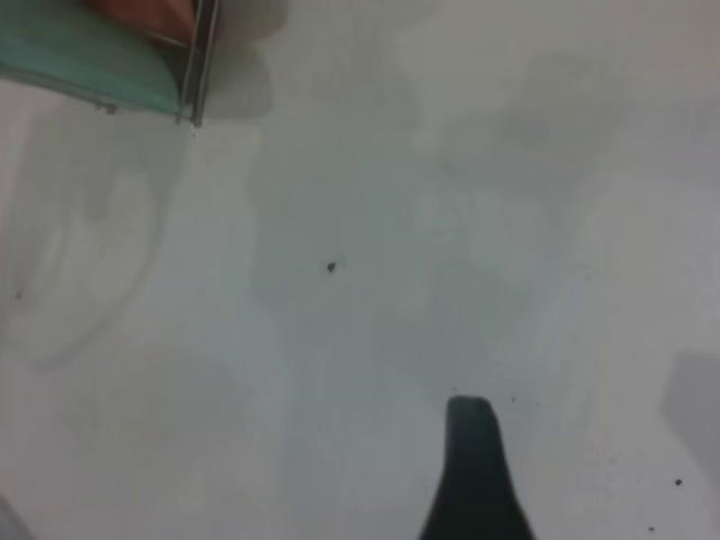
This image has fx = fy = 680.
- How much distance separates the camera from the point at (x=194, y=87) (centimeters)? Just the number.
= 34.6
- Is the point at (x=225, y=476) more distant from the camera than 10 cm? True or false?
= true
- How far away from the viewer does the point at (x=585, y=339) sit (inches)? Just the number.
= 8.8
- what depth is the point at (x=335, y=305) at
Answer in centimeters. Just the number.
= 28.8
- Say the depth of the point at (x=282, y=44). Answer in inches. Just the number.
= 12.4
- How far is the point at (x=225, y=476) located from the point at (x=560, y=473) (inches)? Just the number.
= 6.5
